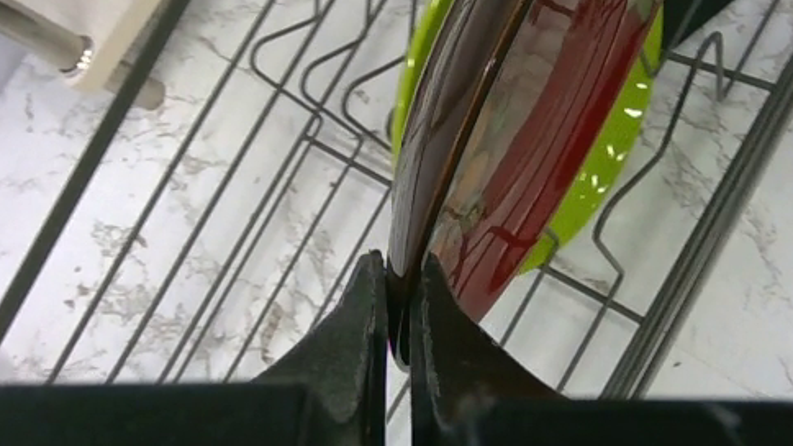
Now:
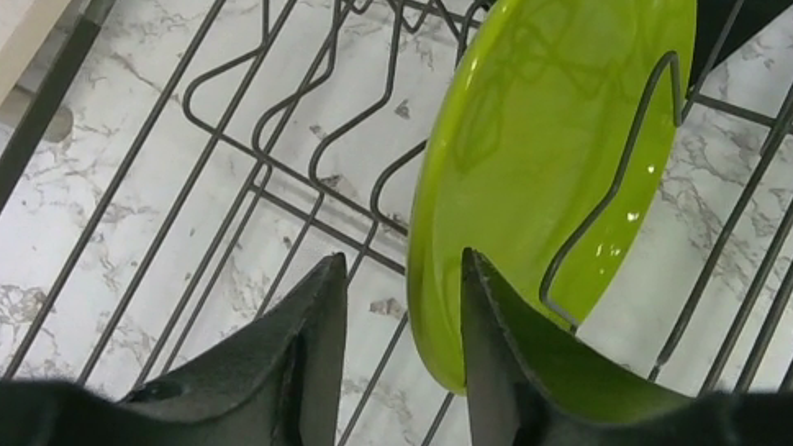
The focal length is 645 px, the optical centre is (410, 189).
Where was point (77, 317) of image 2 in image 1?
[164, 250]
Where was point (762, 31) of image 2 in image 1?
[735, 1]
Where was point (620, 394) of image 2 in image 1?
on the gripper
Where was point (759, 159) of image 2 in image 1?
[726, 109]
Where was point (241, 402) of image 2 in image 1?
on the gripper
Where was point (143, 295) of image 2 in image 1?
[216, 231]
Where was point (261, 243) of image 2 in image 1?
[312, 188]
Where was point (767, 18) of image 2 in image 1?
out of view
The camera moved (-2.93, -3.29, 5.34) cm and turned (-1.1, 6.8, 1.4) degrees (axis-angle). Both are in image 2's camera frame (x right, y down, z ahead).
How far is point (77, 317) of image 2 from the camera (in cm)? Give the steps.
In image 1: (164, 250)
Lens distortion: small
Without the rotation = (164, 250) rotated by (1.1, -6.8, -1.4) degrees = (74, 248)
Disparity in y = 248 - 317 = -69 px
Pixels from centre = 248 - 189 = 59 px
Depth = (focal length * move down - pixels from centre * move ahead) / disparity = (645 * (-3.29) - 59 * 5.34) / (-69) = (-2122.05 - 315.06) / (-69) = -2437.11 / (-69) = 35.3 cm
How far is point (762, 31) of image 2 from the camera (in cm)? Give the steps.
In image 1: (735, 1)
Lens distortion: small
Without the rotation = (735, 1) rotated by (1.1, -6.8, -1.4) degrees = (641, -9)
Disparity in x = 641 - 762 = -121 px
Pixels from centre = 641 - 410 = 231 px
Depth = (focal length * move right - pixels from centre * move ahead) / disparity = (645 * (-2.93) - 231 * 5.34) / (-121) = (-1889.85 - 1233.54) / (-121) = -3123.39 / (-121) = 25.8 cm
